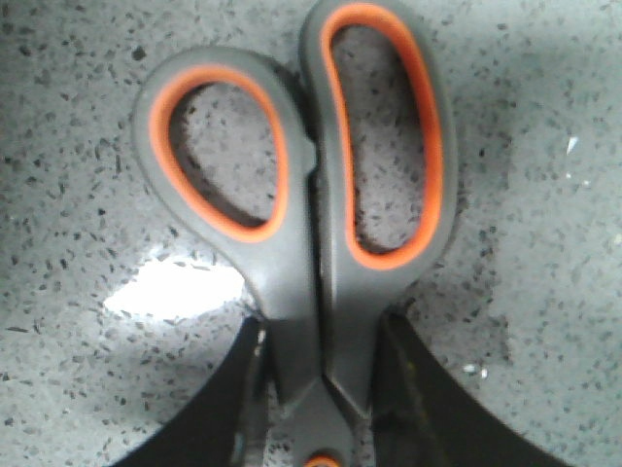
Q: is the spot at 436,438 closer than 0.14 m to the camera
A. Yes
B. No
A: A. Yes
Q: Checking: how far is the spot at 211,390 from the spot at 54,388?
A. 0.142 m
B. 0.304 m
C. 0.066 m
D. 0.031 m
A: C. 0.066 m
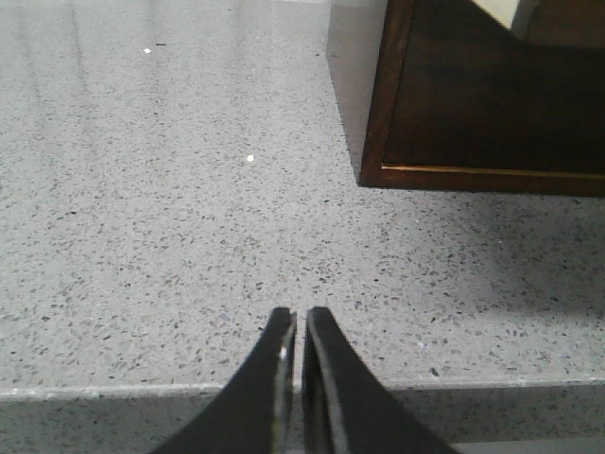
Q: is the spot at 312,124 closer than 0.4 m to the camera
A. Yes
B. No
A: A. Yes
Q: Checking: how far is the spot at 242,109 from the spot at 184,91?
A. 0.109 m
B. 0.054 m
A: B. 0.054 m
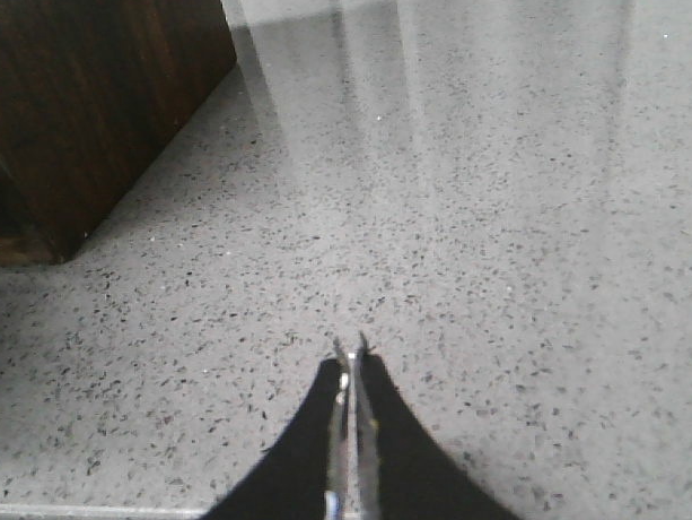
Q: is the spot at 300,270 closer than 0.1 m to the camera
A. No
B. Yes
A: A. No
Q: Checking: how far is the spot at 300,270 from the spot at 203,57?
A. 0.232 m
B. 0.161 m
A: A. 0.232 m
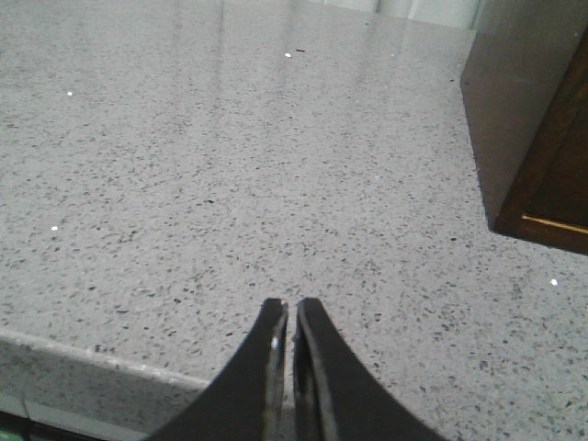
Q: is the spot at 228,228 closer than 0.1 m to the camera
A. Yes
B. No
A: B. No
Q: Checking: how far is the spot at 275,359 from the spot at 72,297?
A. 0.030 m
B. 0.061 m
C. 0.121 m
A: C. 0.121 m
